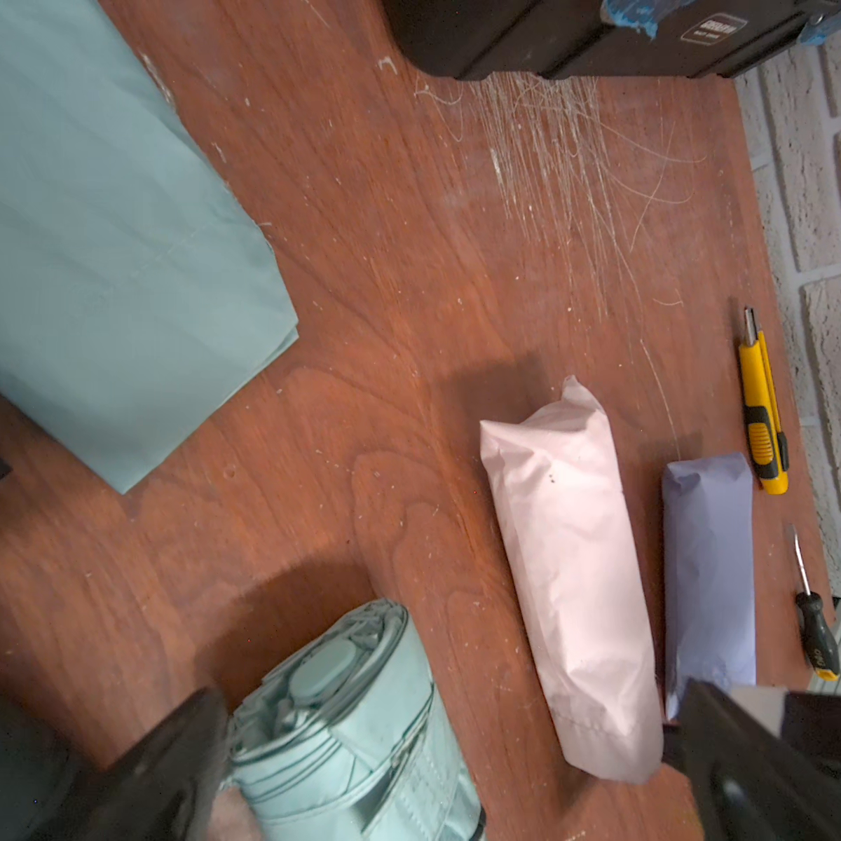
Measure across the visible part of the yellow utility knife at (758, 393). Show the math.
True span ≈ 15.3 cm
Endpoints: (745, 308), (775, 493)
Span in pixels = √((775 - 745)² + (493 - 308)²) = 187 px
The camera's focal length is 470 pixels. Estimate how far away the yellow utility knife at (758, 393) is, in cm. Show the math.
Distance = focal length × true span / span in pixels = 470 × 15.3 / 187 = 38.5 cm
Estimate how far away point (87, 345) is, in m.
0.126
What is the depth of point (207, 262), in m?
0.146
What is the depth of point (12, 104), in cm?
12.0
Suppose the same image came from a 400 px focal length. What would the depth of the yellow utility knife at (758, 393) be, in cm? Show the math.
Distance = focal length × true span / span in pixels = 400 × 15.3 / 187 = 32.7 cm
